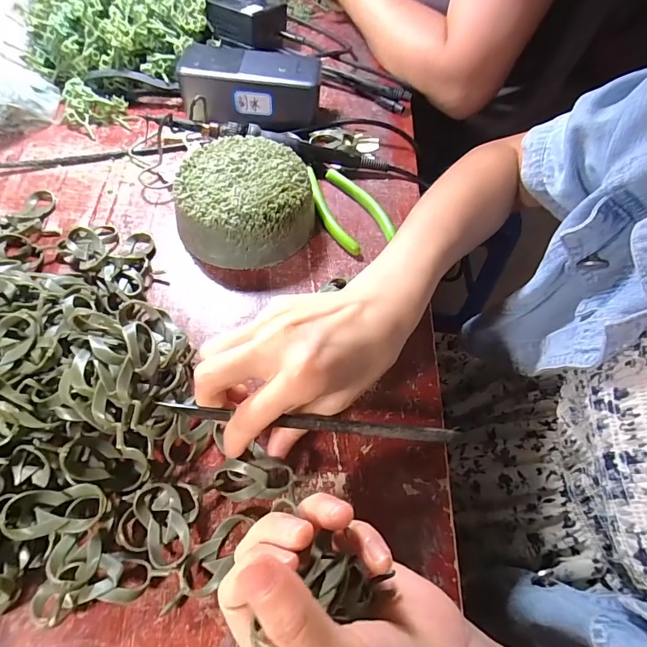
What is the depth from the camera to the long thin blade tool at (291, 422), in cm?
22.6
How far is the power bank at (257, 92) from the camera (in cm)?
39.8
